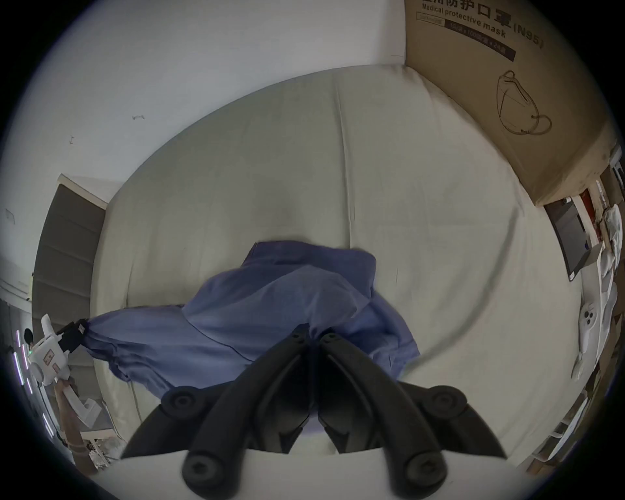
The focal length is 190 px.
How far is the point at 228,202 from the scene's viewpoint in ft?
0.879

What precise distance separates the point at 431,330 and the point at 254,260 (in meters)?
0.218

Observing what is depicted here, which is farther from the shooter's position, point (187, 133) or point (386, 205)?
point (187, 133)

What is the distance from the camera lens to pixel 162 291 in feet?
0.827

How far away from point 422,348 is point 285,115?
1.466 feet

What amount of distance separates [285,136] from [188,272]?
28.2 centimetres

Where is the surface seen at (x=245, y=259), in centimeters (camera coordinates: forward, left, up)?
(22.6, 8.6, -1.2)

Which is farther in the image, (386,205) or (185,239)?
(185,239)

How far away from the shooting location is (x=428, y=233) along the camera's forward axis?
18.9cm

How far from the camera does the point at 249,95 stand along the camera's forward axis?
404 millimetres

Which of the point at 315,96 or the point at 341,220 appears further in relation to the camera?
the point at 315,96

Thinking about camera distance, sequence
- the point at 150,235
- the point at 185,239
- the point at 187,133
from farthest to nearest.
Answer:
the point at 187,133 > the point at 150,235 > the point at 185,239

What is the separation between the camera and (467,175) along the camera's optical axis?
0.196 meters

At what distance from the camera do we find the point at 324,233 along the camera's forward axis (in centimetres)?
21.6

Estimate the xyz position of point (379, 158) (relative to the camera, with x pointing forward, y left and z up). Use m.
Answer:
(0.233, -0.095, 0.132)

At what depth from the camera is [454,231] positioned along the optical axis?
181mm

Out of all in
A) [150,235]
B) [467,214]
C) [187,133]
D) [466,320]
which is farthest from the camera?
[187,133]

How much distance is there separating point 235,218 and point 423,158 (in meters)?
0.292

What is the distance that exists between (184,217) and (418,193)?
0.383 m

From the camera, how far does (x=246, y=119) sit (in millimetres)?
346

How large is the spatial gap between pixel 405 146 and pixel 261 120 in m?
0.298

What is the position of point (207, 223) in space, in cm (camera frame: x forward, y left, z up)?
(26.6, 16.9, 4.3)

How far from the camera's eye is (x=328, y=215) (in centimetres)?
22.2
